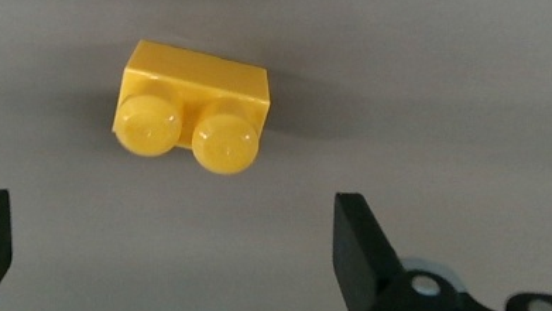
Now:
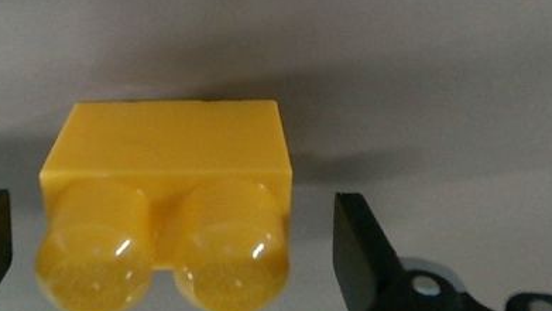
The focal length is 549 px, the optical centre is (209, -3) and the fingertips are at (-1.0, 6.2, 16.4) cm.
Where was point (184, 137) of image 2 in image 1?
[207, 72]
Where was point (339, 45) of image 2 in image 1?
[314, 41]
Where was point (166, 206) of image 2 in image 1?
[192, 105]
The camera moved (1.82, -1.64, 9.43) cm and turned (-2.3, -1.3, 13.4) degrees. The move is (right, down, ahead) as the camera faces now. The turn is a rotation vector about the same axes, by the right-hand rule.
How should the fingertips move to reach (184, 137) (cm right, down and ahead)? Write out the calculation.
In image 1: (207, 72)
Lens distortion: small
Without the rotation = (207, 72) rotated by (2.3, 1.3, -13.4) degrees = (234, 47)
Disparity in y = 47 − 137 = -90 px
Pixels from centre = 47 − (-3) = 50 px
Depth = (focal length × move down − pixels from centre × move ahead) ÷ disparity = (549 × (-1.64) − 50 × 9.43) ÷ (-90) = (-900.36 − 471.5) ÷ (-90) = -1371.86 ÷ (-90) = 15.2 cm
Right of the camera = (x − centre x) × depth ÷ focal length = (184 − 209) × 15.2 ÷ 549 = -0.7 cm
Down from the camera = (y − centre y) × depth ÷ focal length = (137 − (-3)) × 15.2 ÷ 549 = 3.9 cm
Offset = (right, down, depth) − fingertips = (-0.7, 3.9, 15.2) − (-1.0, 6.2, 16.4) = (0.3, -2.3, -1.2) cm
Would the fingertips close on that exact spot? no
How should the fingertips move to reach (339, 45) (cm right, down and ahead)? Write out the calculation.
In image 1: (314, 41)
Lens distortion: small
Without the rotation = (314, 41) rotated by (2.3, 1.3, -13.4) degrees = (332, -8)
Disparity in y = -8 − 45 = -53 px
Pixels from centre = -8 − (-3) = -5 px
Depth = (focal length × move down − pixels from centre × move ahead) ÷ disparity = (549 × (-1.64) − (-5) × 9.43) ÷ (-53) = (-900.36 − (-47.15)) ÷ (-53) = -853.21 ÷ (-53) = 16.1 cm
Right of the camera = (x − centre x) × depth ÷ focal length = (339 − 209) × 16.1 ÷ 549 = 3.8 cm
Down from the camera = (y − centre y) × depth ÷ focal length = (45 − (-3)) × 16.1 ÷ 549 = 1.4 cm
Offset = (right, down, depth) − fingertips = (3.8, 1.4, 16.1) − (-1.0, 6.2, 16.4) = (4.8, -4.8, -0.3) cm
Would the fingertips close on that exact spot? no
